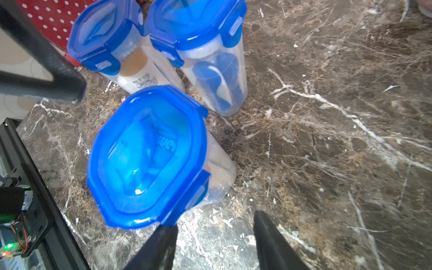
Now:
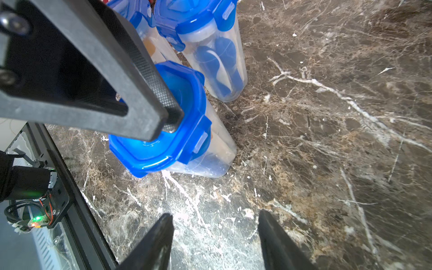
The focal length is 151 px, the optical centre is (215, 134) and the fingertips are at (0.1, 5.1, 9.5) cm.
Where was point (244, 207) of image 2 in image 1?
[247, 233]
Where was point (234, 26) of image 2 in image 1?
[239, 41]
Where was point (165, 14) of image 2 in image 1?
[160, 25]
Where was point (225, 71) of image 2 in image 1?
[226, 87]
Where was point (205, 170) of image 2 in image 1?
[203, 202]
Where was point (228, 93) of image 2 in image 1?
[227, 107]
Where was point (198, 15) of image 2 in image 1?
[201, 31]
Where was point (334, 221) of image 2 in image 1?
[344, 250]
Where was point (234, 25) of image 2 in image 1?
[240, 41]
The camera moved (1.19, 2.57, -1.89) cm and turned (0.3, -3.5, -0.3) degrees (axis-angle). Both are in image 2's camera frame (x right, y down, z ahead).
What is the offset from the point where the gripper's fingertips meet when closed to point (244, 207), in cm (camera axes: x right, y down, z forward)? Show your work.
Same point in image 1: (247, 233)
Lens distortion: small
Corrected for the turn = (247, 233) rotated by (-0.3, 3.5, 0.3) degrees = (256, 236)
Shift in y = 236 − 207 = 29 px
Pixels from centre = 236 − 134 = 102 px
Depth = (focal length × move down − pixels from centre × move ahead) / shift = (151 × 2.57 − 102 × (-1.89)) / 29 = (388.07 − (-192.78)) / 29 = 580.85 / 29 = 20.0 cm
Right of the camera ≈ 3.9 cm
Down from the camera ≈ 9.0 cm
From the fingertips = (right, down, depth) − fingertips = (3.9, 9.0, 20.0) − (0.1, 5.1, 9.5) = (3.8, 3.9, 10.5) cm
Between the fingers? no
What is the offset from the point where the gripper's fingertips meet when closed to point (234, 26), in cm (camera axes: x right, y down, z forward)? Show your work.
Same point in image 1: (239, 41)
Lens distortion: small
Corrected for the turn = (239, 41) rotated by (-0.3, 3.5, 0.3) degrees = (249, 41)
Shift in x = 249 − 234 = 15 px
Pixels from centre = 249 − 215 = 34 px
Depth = (focal length × move right − pixels from centre × move ahead) / shift = (151 × 1.19 − 34 × (-1.89)) / 15 = (179.69 − (-64.26)) / 15 = 243.95 / 15 = 16.3 cm
Right of the camera ≈ 2.0 cm
Down from the camera ≈ -10.9 cm
From the fingertips = (right, down, depth) − fingertips = (2.0, -10.9, 16.3) − (0.1, 5.1, 9.5) = (1.9, -16.0, 6.8) cm
Between the fingers? no
